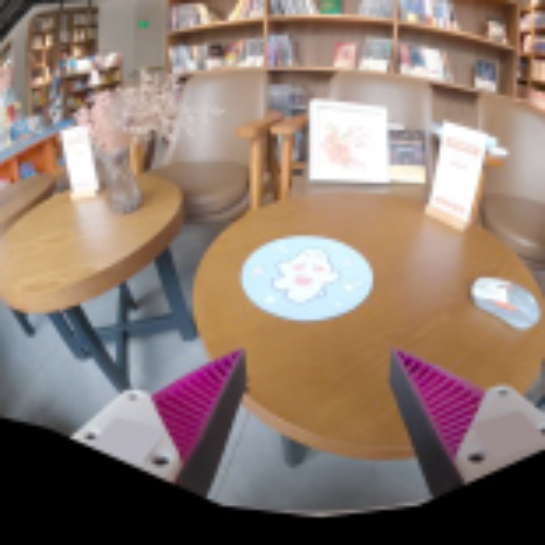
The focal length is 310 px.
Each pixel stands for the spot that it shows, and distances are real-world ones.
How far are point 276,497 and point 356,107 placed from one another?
48.41 inches

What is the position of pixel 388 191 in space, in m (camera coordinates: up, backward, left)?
(0.268, -0.954, -0.385)

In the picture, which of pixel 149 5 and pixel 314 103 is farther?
pixel 149 5

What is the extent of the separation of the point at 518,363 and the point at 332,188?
0.797m

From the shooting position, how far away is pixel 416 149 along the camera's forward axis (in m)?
0.992

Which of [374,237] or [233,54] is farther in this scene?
[233,54]

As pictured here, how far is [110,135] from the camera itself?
1.699ft

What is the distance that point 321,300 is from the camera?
426 mm

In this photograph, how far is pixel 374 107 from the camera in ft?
3.081

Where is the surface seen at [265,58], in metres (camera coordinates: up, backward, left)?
(1.431, -1.717, 0.102)

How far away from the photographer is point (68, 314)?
552 millimetres

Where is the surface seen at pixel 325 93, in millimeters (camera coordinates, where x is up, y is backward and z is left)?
(1312, -1965, -353)

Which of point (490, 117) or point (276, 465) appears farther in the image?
point (490, 117)

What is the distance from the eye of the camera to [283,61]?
1.747 m

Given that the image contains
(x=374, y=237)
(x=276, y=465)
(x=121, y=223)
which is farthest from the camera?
(x=276, y=465)

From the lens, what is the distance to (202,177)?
110.3cm

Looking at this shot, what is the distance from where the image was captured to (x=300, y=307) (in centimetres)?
41.7

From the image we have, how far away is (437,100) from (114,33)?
5.697 metres

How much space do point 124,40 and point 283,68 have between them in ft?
15.592

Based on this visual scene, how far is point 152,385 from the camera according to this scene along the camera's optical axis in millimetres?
848

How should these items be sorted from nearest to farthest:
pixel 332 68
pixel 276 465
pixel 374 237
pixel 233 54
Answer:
1. pixel 374 237
2. pixel 276 465
3. pixel 332 68
4. pixel 233 54

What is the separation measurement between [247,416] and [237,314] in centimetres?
52.4

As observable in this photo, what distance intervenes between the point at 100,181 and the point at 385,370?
86.0 cm
